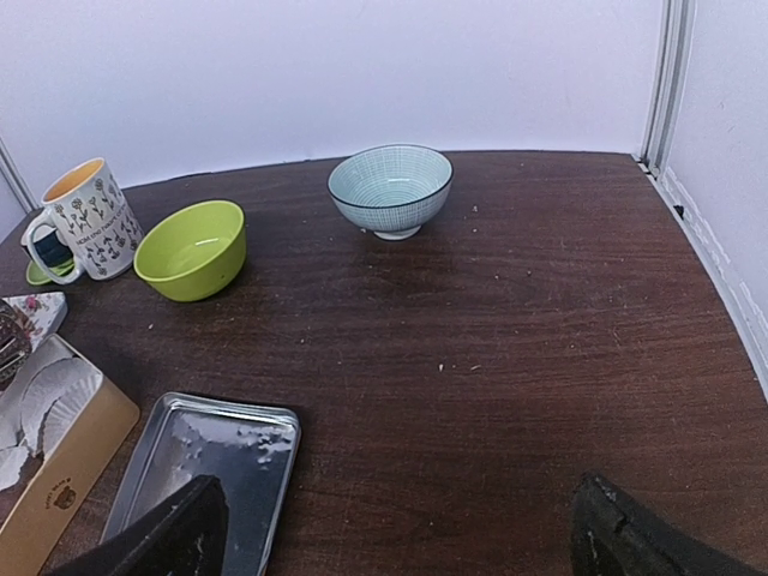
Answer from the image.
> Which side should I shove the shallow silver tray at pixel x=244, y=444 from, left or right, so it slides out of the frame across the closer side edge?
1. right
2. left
1
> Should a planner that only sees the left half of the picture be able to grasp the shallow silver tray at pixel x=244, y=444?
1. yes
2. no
1
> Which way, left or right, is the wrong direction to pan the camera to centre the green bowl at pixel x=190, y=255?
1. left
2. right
2
